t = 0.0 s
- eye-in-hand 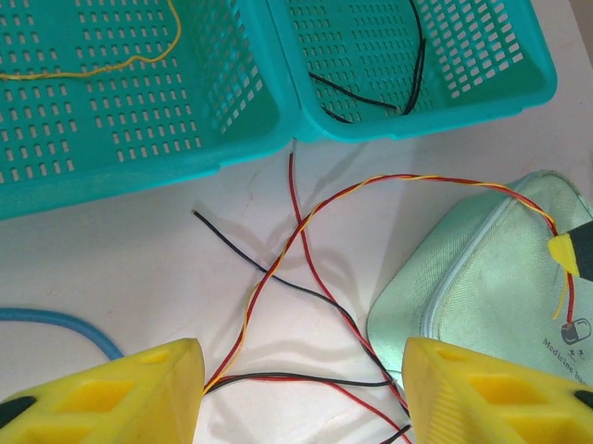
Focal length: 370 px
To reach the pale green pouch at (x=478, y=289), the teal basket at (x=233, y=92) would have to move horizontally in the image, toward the right.
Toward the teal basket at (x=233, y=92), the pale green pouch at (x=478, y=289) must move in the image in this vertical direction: up.
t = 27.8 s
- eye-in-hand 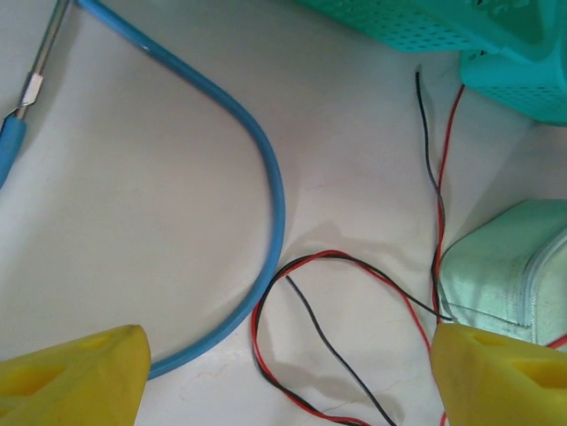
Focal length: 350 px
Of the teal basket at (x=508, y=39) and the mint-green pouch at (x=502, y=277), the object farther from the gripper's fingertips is the mint-green pouch.
